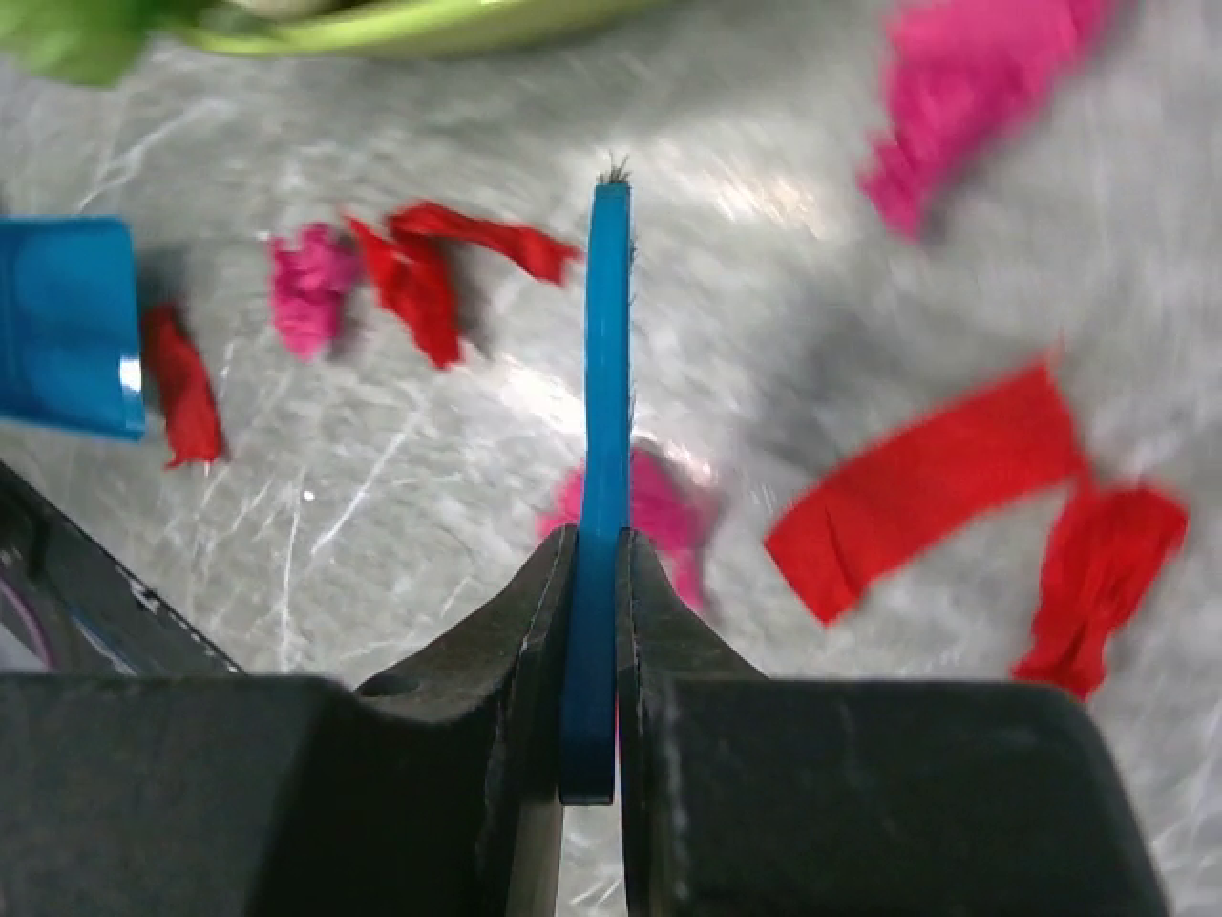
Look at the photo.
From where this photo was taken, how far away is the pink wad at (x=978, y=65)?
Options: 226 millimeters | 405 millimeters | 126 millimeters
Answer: 226 millimeters
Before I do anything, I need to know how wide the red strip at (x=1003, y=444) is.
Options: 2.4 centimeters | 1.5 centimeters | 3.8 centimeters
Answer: 3.8 centimeters
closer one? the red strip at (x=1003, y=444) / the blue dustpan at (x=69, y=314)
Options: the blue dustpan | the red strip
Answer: the red strip
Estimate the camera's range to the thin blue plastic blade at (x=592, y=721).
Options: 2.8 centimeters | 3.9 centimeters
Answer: 3.9 centimeters
